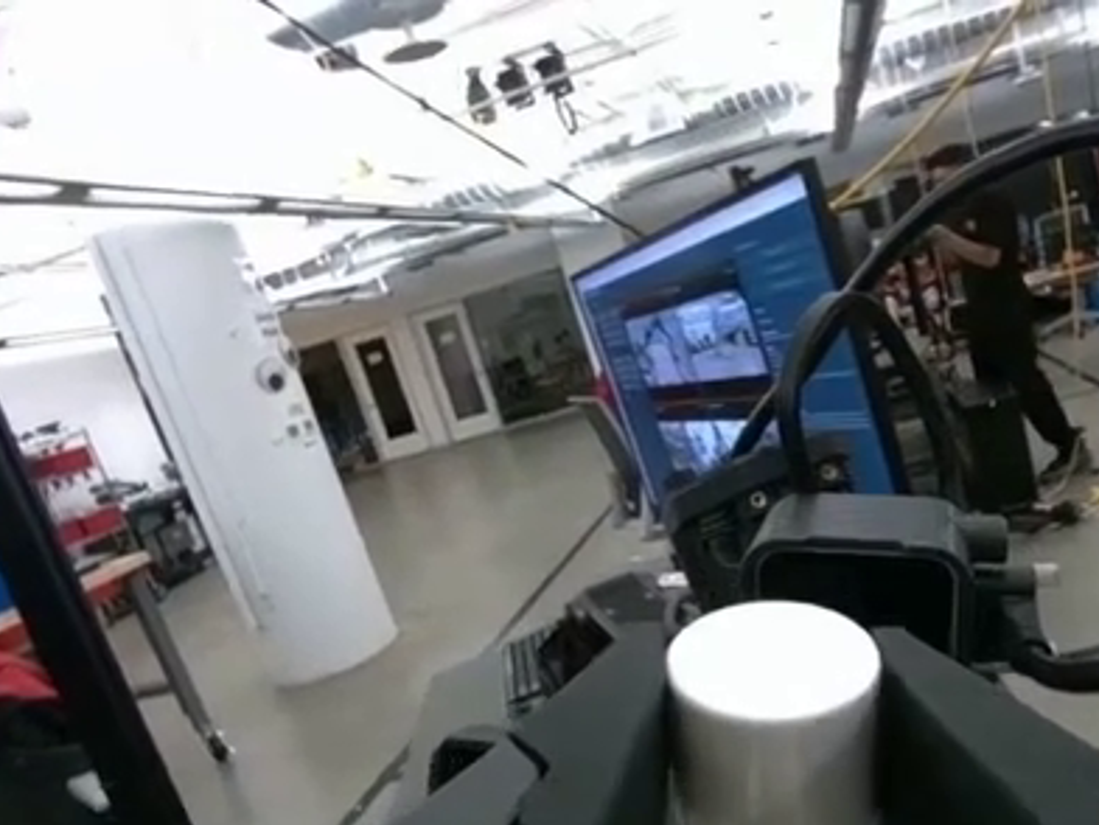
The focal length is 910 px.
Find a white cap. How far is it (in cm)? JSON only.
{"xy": [772, 660], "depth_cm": 9.5}
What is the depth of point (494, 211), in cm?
580.1
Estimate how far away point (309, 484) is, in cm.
427.7
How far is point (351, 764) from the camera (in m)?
3.408
